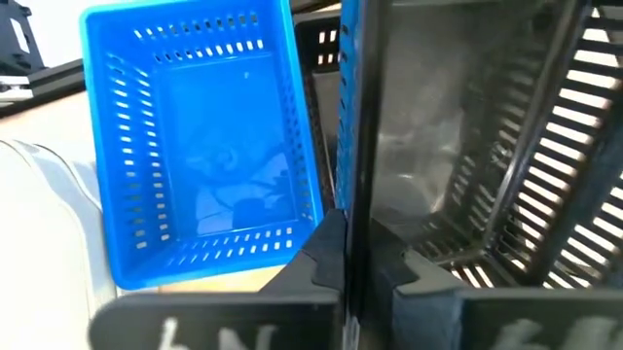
> How far does the blue basket at <195, 146> lie from the point of view of this shot? A rough figure will do. Tell me briefly.
That's 27 centimeters.
> What's the camera depth reading for the point at <531, 72>? A rough figure will do. Tell me briefly.
About 18 centimeters.
> Compare the depth of the point at <333, 273> and the point at <503, 213>. Which is farther? Tell me briefly.
Probably the point at <503, 213>.
> Camera distance of the point at <73, 84>? A rough figure will do. Tell me briefly.
Roughly 27 centimeters from the viewpoint.
